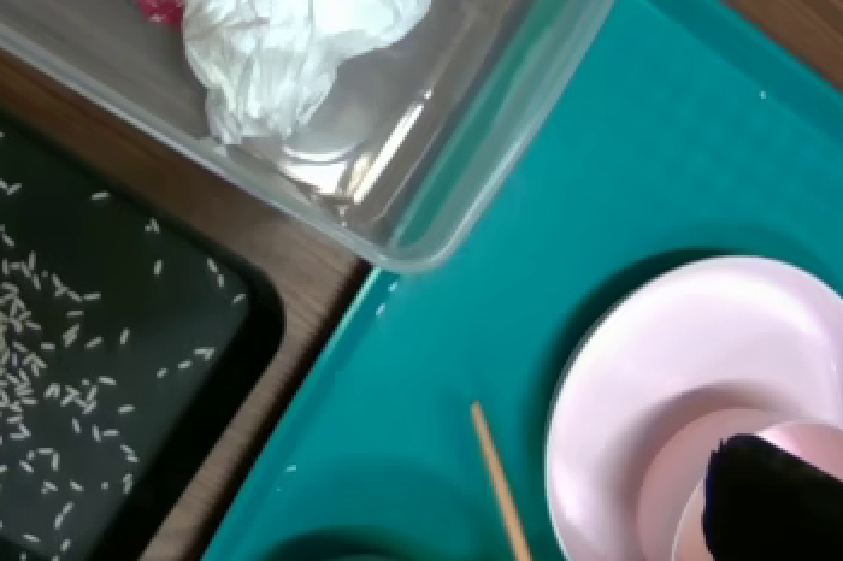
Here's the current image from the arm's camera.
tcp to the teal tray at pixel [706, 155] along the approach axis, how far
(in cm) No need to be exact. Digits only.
28

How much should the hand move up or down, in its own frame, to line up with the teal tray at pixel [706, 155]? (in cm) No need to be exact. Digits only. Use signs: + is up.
-8

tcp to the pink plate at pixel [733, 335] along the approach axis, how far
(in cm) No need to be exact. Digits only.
24

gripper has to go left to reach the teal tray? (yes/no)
No

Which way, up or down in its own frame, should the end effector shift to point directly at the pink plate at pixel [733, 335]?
down

